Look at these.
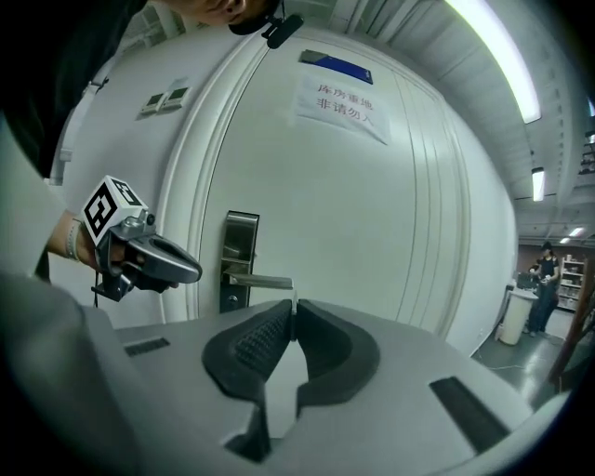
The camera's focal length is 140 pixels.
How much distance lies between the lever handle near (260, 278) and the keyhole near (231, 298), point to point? 10.8 cm
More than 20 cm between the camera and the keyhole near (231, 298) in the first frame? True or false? true
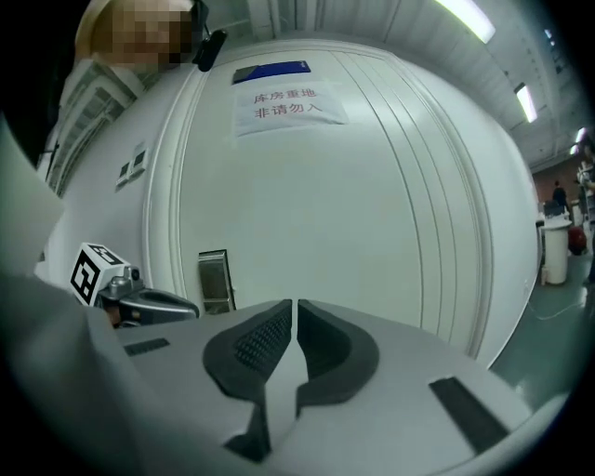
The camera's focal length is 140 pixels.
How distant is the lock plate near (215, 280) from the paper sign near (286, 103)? 50.8 cm
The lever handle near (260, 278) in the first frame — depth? 25.3 cm
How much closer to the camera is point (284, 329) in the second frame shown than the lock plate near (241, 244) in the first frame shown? 19.5 cm
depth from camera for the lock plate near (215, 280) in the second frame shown 27.1 cm
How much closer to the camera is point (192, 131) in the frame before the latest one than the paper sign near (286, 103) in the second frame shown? 6.8 cm
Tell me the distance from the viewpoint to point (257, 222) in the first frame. 30.2 cm
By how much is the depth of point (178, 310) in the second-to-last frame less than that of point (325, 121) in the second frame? 5.9 cm
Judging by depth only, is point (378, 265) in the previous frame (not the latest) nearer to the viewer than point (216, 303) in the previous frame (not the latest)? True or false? false
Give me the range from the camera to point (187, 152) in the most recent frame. 31.3 cm
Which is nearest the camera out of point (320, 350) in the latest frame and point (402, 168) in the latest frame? point (320, 350) in the latest frame
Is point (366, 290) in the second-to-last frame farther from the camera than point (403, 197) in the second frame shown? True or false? true
